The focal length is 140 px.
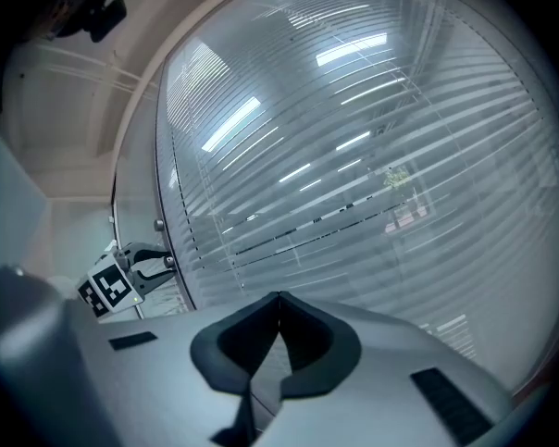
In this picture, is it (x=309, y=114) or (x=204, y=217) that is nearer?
(x=309, y=114)

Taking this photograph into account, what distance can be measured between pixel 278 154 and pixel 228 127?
0.368 feet

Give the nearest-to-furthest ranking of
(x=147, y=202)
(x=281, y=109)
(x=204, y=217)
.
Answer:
(x=281, y=109) < (x=204, y=217) < (x=147, y=202)

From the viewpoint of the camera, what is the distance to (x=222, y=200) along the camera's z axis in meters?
0.204

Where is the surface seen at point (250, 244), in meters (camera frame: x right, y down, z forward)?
(-0.040, 0.029, 0.186)

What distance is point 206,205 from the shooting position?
22.2 centimetres

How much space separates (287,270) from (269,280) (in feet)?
0.103

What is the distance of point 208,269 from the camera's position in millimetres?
231

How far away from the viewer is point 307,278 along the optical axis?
0.154 metres

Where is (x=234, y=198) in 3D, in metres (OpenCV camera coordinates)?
(-0.064, -0.036, 0.194)

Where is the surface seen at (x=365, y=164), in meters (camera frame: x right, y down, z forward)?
(0.087, -0.060, 0.123)

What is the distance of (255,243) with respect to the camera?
182 mm

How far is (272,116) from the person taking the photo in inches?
6.39

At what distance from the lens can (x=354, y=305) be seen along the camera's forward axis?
13.3cm

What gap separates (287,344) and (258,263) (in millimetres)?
108

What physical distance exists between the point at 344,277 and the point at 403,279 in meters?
0.064

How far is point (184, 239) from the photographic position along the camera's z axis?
0.260 meters

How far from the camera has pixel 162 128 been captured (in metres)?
0.313

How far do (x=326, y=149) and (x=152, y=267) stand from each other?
0.610m

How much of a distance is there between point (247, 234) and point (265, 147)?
11.8cm

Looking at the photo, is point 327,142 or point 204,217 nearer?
point 327,142

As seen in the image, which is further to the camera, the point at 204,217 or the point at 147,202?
the point at 147,202

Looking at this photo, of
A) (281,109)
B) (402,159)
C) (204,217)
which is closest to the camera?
(402,159)
